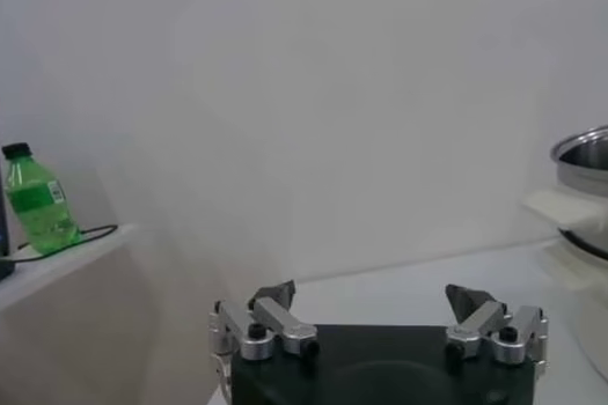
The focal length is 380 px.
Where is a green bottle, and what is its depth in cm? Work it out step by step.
Pixel: (37, 203)
Opposite edges: (13, 144), (59, 250)
Size in pixels = √((59 - 13)² + (250 - 144)²) = 116 px
True size ≈ 17.3 cm
Distance from the camera = focal length × true size / size in pixels = 380 × 17.3 / 116 = 56.7 cm
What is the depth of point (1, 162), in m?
0.635
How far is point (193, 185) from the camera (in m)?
0.727
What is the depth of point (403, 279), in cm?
66.9
